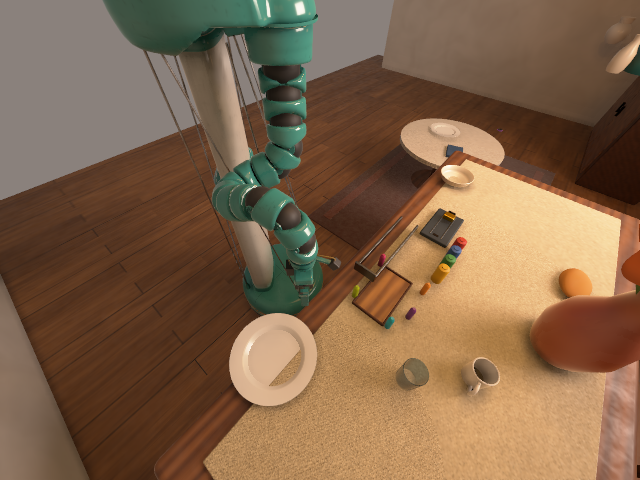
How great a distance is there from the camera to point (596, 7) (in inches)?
117.43

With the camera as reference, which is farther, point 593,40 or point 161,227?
point 593,40

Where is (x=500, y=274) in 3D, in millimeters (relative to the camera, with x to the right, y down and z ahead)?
(753, 144, 1038)

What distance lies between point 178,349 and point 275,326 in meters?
1.028

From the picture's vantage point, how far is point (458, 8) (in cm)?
376.1

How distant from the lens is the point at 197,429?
694 millimetres

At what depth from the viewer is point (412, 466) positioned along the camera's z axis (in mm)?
652

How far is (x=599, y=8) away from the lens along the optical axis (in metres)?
2.973

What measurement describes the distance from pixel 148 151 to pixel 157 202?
967 millimetres

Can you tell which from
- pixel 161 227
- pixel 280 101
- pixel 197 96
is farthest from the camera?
pixel 161 227

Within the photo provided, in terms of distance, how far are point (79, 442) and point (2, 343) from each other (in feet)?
2.228

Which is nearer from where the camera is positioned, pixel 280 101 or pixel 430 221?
pixel 280 101

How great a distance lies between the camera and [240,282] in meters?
1.823

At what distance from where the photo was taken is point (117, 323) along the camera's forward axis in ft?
5.281

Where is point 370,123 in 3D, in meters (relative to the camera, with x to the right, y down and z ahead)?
(0.700, -1.615, 3.448)

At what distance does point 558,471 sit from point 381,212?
1.863 m

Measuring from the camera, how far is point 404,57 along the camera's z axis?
4603 millimetres

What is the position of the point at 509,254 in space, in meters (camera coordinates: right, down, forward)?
(0.843, 0.064, 1.106)

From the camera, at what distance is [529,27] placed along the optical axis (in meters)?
3.413

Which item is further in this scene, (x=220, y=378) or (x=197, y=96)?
(x=220, y=378)

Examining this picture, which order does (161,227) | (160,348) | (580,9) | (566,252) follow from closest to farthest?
1. (566,252)
2. (160,348)
3. (161,227)
4. (580,9)

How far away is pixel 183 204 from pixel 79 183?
1.152 m

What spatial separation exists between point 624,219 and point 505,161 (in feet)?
6.255
